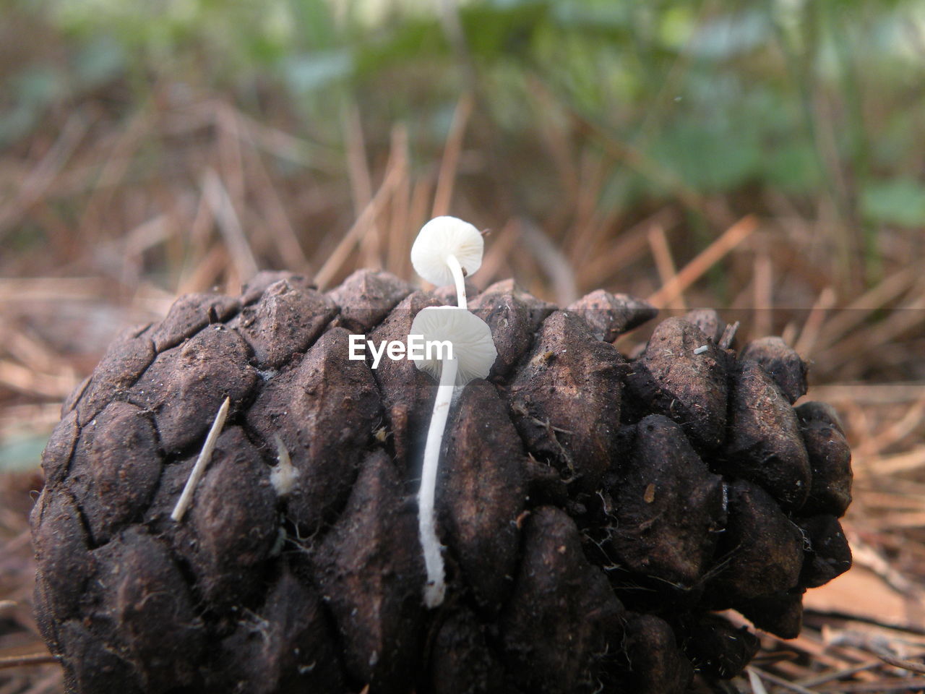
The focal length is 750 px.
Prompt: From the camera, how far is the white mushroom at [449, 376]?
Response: 0.076 meters

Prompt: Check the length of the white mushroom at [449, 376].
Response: 0.030 meters

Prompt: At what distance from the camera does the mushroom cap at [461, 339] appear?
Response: 0.076 meters

